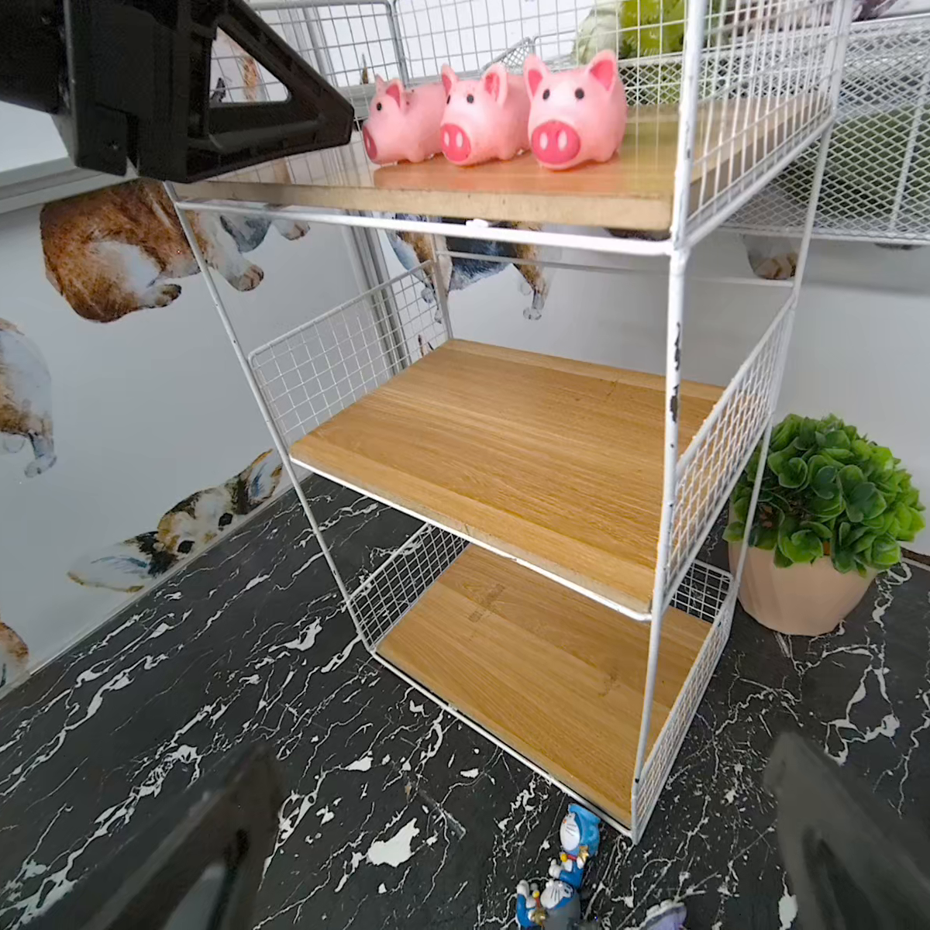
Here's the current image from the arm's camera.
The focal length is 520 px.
Q1. Viewed from the camera, which direction does the potted plant move if it trades places with the pink pig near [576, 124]: left or right?
A1. left

Q2. If this photo were placed immediately to the right of another photo, would the potted plant be closer to the join than to this photo's outer edge?
A2. no

Q3. If a depth image from this camera shows near things brighter, would the potted plant appear darker than the pink pig?
A3. yes

Q4. If the potted plant and the pink pig were lined up directly in front of the lens without changing how far each is from it, which would be at least partly hidden, the pink pig or the potted plant?
A4. the potted plant

